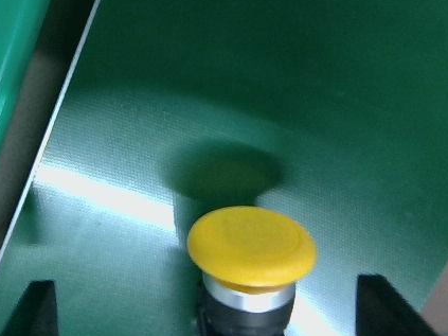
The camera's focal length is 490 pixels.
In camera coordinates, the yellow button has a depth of 143 mm.
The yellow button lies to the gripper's right.
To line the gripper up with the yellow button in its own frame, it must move 21 mm up.
